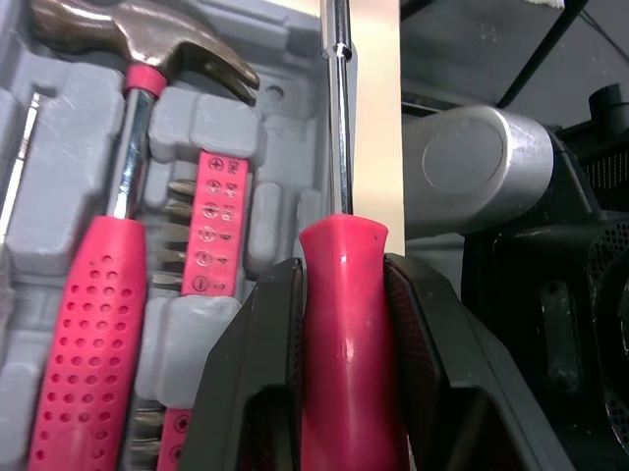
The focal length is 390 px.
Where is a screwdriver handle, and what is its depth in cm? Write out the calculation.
Location: (82, 409)
Endpoints: (52, 340), (135, 355)
Span in pixels = sqrt((135 - 52)^2 + (355 - 340)^2) = 84 px
Real span: about 2.3 cm
Depth = focal length * real span / span in pixels = 390 * 2.3 / 84 = 10.7 cm
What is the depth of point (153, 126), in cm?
13.1
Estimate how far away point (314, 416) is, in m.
0.077
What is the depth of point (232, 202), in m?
0.130
